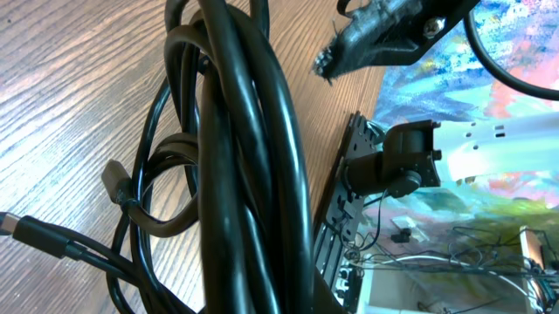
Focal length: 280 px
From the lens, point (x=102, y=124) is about 11.2 inches away.
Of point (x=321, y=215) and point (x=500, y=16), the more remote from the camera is point (x=500, y=16).
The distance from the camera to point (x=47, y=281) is 9.0 inches.
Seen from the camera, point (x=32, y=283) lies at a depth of 8.8 inches.
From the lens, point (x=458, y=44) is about 30.5 inches away.
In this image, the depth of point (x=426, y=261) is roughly 49.1 inches.
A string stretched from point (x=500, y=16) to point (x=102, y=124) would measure 34.9 inches.
